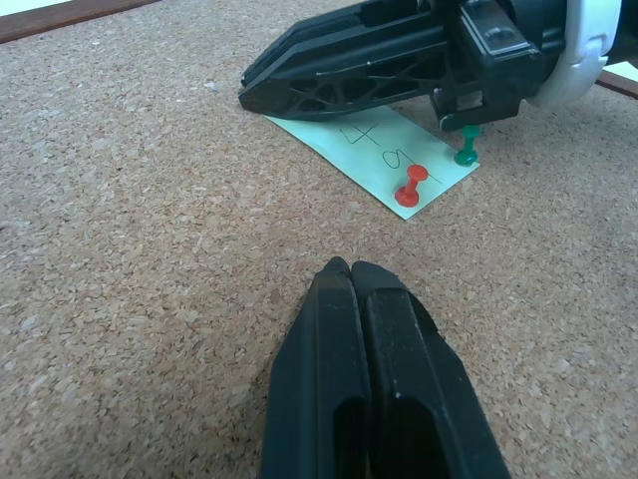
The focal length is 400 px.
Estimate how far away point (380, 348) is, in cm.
6.4
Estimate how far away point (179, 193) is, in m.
0.120
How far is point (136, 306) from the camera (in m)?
0.094
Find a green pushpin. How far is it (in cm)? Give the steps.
Pixel: (466, 146)
Endpoints: (465, 166), (469, 126)
Apparent size = sqrt((469 - 465)**2 + (166 - 126)**2) = 40 px
True size ~ 1.5 cm
Depth = focal length * true size / apparent size = 400 * 1.5 / 40 = 15.0 cm
